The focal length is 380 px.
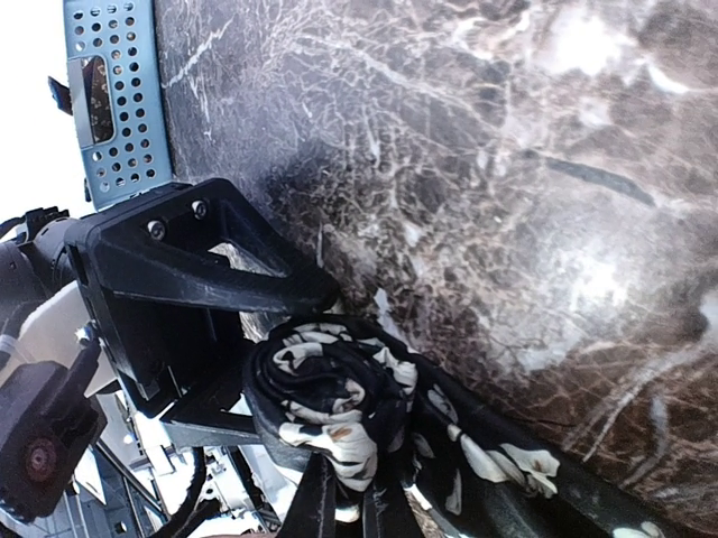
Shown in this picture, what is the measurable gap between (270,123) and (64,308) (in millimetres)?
112

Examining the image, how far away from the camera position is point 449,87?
6.1 cm

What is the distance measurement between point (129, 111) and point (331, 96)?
0.293 meters

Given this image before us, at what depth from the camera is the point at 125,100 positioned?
282mm

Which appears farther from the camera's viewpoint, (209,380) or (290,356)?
(209,380)

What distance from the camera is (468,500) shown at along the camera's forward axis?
0.075 meters

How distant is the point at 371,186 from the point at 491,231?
3.5 centimetres

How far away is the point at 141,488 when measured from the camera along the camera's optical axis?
10.917 feet

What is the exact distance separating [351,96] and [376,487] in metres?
0.088

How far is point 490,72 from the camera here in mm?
53

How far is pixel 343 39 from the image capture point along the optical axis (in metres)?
0.079

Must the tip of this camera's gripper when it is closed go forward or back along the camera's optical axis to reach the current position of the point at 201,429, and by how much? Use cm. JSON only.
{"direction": "forward", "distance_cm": 5.1}

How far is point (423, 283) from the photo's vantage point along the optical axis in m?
0.084

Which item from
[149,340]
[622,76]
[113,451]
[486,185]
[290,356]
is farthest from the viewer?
[113,451]

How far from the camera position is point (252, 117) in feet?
0.451

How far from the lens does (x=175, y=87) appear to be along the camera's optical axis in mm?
245

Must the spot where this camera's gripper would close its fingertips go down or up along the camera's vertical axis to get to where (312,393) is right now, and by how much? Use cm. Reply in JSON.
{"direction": "up", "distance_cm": 2.2}

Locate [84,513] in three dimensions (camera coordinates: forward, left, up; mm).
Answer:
(2950, 2920, -2698)

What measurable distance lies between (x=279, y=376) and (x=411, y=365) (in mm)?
33

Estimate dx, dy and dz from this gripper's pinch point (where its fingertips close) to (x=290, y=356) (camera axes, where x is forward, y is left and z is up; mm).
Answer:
(5, 16, 29)

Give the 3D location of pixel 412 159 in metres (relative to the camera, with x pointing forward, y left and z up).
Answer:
(0.075, -0.013, 0.022)

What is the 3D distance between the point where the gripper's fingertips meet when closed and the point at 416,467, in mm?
19

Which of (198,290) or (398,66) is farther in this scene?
(198,290)

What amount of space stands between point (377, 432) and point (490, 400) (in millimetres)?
26

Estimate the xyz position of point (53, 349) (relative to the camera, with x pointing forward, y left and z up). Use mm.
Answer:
(122, 120, -32)

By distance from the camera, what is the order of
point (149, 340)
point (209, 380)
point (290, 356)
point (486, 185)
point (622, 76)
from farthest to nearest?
1. point (209, 380)
2. point (149, 340)
3. point (290, 356)
4. point (486, 185)
5. point (622, 76)
